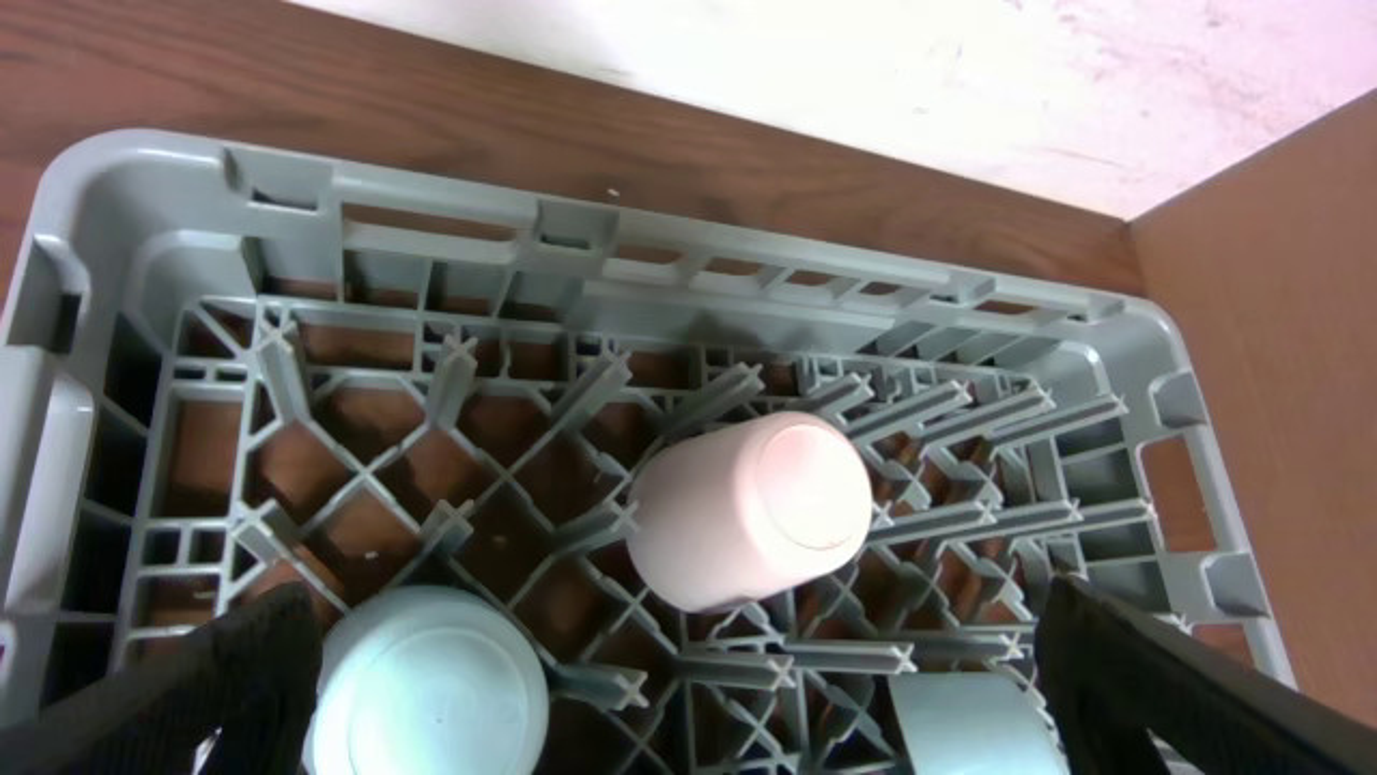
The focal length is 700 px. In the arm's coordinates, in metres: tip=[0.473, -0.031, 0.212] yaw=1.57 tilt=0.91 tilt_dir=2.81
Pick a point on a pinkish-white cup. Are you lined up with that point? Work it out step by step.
Pinkish-white cup: pixel (751, 506)
Where the gripper would land, going straight down: (526, 662)
Error right in the image ≈ 0.069 m
Error up in the image ≈ 0.049 m
Image right, in the arm's axes = (cos(yaw), sin(yaw)) = (cos(1.57), sin(1.57)) = (0.001, 1.000)
Image up, in the arm's axes = (-sin(yaw), cos(yaw)) = (-1.000, 0.001)
Move = error right × image right + error up × image up = 0.069 × (0.001, 1.000) + 0.049 × (-1.000, 0.001) = (-0.049, 0.069) m
Target = tip + move = (0.473, -0.031) + (-0.049, 0.069) = (0.424, 0.038) m
Length of the move = √((-0.049)² + 0.069²) = 0.085 m
Lined up (within 0.02 m)? 0.085 ≥ 0.02, so no
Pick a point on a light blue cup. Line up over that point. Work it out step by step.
Light blue cup: pixel (431, 689)
Where the gripper would land, going straight down: (526, 662)
Error right in the image ≈ -0.023 m
Error up in the image ≈ -0.007 m
Image right, in the arm's axes = (cos(yaw), sin(yaw)) = (cos(1.57), sin(1.57)) = (0.001, 1.000)
Image up, in the arm's axes = (-sin(yaw), cos(yaw)) = (-1.000, 0.001)
Move = error right × image right + error up × image up = -0.023 × (0.001, 1.000) + (-0.007) × (-1.000, 0.001) = (0.007, -0.023) m
Target = tip + move = (0.473, -0.031) + (0.007, -0.023) = (0.480, -0.054) m
Length of the move = √(0.007² + (-0.023)²) = 0.024 m
Lined up before moving (within 0.02 m)? 0.024 ≥ 0.02, so no
